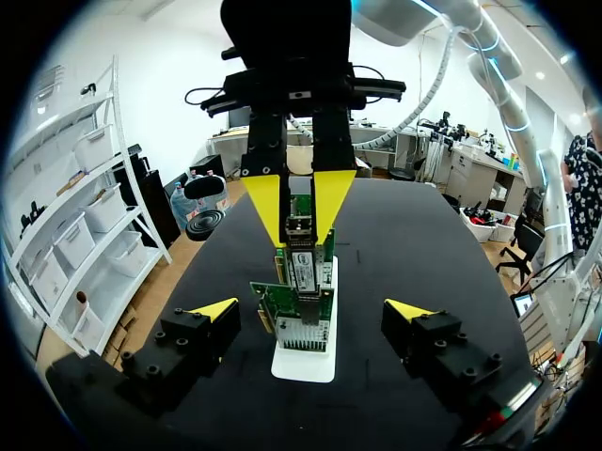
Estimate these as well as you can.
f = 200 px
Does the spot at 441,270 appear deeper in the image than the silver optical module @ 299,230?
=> Yes
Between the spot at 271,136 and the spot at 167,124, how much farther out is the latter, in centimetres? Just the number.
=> 146.9
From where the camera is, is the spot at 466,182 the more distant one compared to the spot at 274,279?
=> Yes
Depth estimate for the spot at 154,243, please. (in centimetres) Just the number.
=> 131.8
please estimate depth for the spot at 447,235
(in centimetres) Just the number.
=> 41.2
